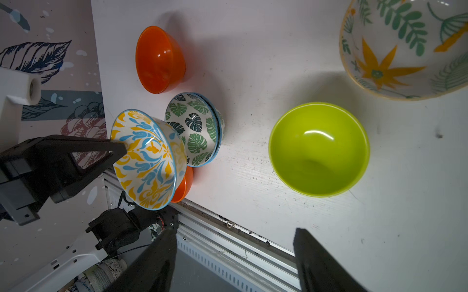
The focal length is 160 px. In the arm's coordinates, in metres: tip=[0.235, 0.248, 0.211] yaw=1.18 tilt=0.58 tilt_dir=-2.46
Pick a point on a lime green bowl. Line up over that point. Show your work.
Lime green bowl: pixel (318, 149)
Where the gripper would land: (294, 160)
Offset right in the image ≈ 0.030 m
Offset up in the image ≈ 0.016 m
Image right, in the arm's axes = (cos(yaw), sin(yaw)) = (cos(1.18), sin(1.18)) = (0.381, 0.925)
Image up, in the arm's axes = (-sin(yaw), cos(yaw)) = (-0.925, 0.381)
Move = offset right × image right + offset up × image up = 0.030 × (0.381, 0.925) + 0.016 × (-0.925, 0.381) = (-0.003, 0.034) m
Goal = tip + move = (0.235, 0.248) + (-0.003, 0.034) = (0.232, 0.282) m
Length of the move = √((-0.003)² + 0.034²) = 0.034 m
Already lined up (within 0.02 m)? 0.034 ≥ 0.02, so no
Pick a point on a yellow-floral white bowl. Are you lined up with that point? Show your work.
Yellow-floral white bowl: pixel (404, 45)
Where the gripper would land: (294, 160)
Offset right in the image ≈ 0.106 m
Offset up in the image ≈ 0.137 m
Image right, in the arm's axes = (cos(yaw), sin(yaw)) = (cos(1.18), sin(1.18)) = (0.381, 0.925)
Image up, in the arm's axes = (-sin(yaw), cos(yaw)) = (-0.925, 0.381)
Move = offset right × image right + offset up × image up = 0.106 × (0.381, 0.925) + 0.137 × (-0.925, 0.381) = (-0.086, 0.150) m
Goal = tip + move = (0.235, 0.248) + (-0.086, 0.150) = (0.149, 0.398) m
Length of the move = √((-0.086)² + 0.150²) = 0.173 m
Lined up (within 0.02 m)? 0.173 ≥ 0.02, so no
